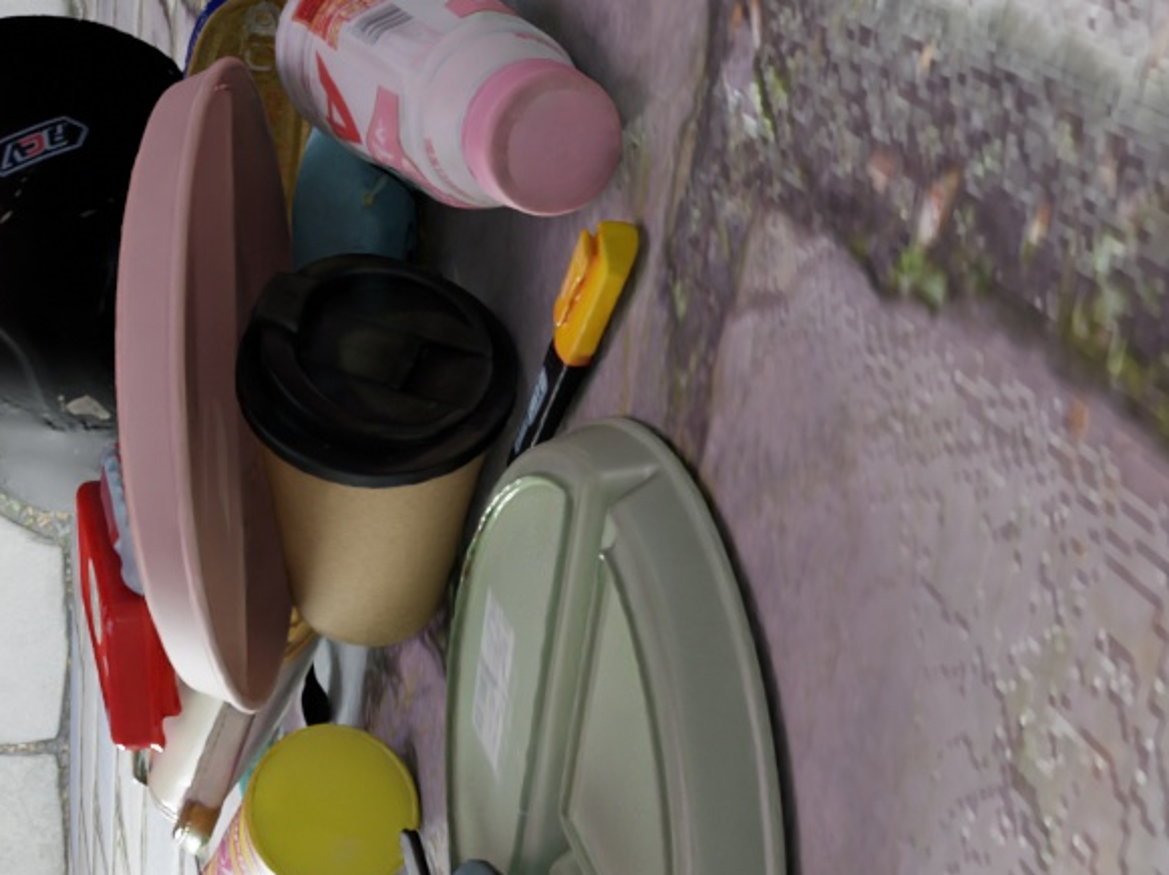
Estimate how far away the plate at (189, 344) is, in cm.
65.6
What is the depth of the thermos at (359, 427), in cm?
64.3
